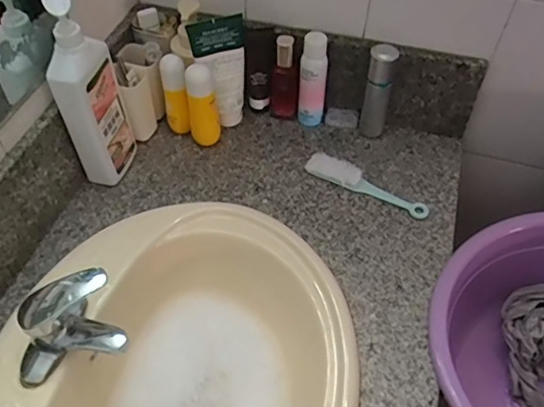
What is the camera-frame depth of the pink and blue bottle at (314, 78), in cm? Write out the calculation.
Edge pixels: (315, 31), (311, 126)
True size parallel to the image plane ≈ 16.2 cm
Size in the image = √((315 - 311)² + (126 - 31)²) = 95 px
Focal length ≈ 520 px
Distance = focal length × true size / size in the image = 520 × 16.2 / 95 = 88.7 cm
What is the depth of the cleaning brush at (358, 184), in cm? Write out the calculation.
Edge pixels: (308, 159), (429, 211)
True size parallel to the image plane ≈ 21.2 cm
Size in the image = √((429 - 308)² + (211 - 159)²) = 132 px
Distance = focal length × true size / size in the image = 520 × 21.2 / 132 = 83.5 cm
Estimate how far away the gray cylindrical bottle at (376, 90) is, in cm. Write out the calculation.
Edge pixels: (386, 43), (371, 138)
True size parallel to the image plane ≈ 16.1 cm
Size in the image = √((386 - 371)² + (138 - 43)²) = 96 px
Distance = focal length × true size / size in the image = 520 × 16.1 / 96 = 87.2 cm
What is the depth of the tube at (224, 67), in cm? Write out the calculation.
Edge pixels: (213, 18), (233, 127)
True size parallel to the image plane ≈ 18.6 cm
Size in the image = √((233 - 213)² + (127 - 18)²) = 111 px
Distance = focal length × true size / size in the image = 520 × 18.6 / 111 = 87.1 cm
